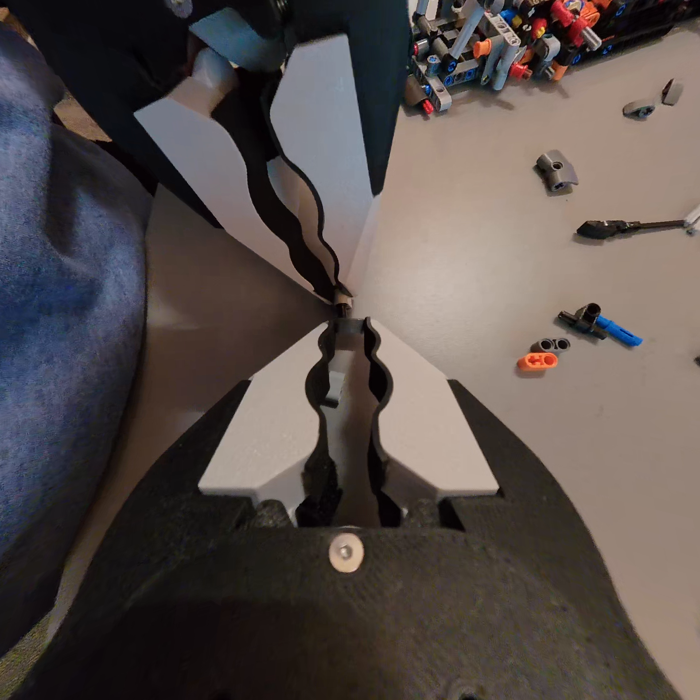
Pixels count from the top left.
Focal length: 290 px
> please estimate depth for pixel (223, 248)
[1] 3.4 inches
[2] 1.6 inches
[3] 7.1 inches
3
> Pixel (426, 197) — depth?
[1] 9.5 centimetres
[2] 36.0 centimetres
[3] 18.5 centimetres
3
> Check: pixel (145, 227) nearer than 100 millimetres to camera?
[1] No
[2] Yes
1
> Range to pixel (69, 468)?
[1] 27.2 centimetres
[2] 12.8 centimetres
2
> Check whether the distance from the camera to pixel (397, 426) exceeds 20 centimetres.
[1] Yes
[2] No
2
